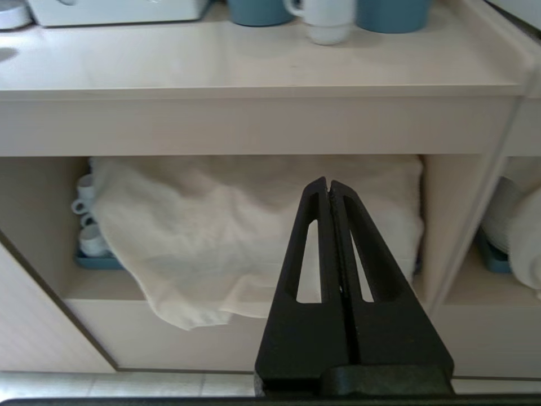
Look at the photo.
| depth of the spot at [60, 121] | 51 cm. |
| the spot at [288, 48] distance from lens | 53 cm. |
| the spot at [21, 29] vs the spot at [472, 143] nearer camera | The spot at [472, 143]. |
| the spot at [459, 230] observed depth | 60 cm. |
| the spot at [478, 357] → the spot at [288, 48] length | 89 cm. |
